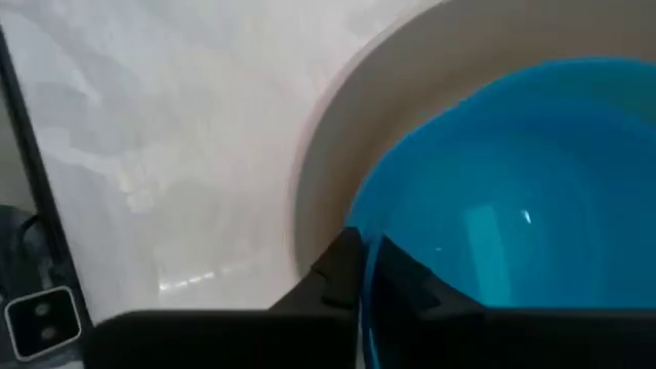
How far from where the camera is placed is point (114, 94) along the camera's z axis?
0.257 meters

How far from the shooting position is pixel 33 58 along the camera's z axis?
0.275 meters

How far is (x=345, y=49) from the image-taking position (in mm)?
214

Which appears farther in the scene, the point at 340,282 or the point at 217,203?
the point at 217,203

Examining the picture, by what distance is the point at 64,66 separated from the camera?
26.8 cm

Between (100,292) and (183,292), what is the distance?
7.5 centimetres

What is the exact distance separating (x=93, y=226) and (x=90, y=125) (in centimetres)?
8.0

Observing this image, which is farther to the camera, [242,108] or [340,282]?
[242,108]

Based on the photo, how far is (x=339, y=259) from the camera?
78 millimetres

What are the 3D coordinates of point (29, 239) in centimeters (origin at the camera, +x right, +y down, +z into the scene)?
(-24.8, 4.4, 26.8)

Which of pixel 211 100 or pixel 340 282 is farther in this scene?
pixel 211 100

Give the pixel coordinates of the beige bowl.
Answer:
(411, 103)

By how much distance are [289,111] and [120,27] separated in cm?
16.0

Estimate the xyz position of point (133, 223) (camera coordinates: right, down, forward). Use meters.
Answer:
(-0.151, 0.029, 0.250)

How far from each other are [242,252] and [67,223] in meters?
0.157

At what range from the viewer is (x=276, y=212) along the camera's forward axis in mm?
224

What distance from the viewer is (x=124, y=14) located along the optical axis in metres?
0.254

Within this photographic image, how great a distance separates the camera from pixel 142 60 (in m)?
0.251
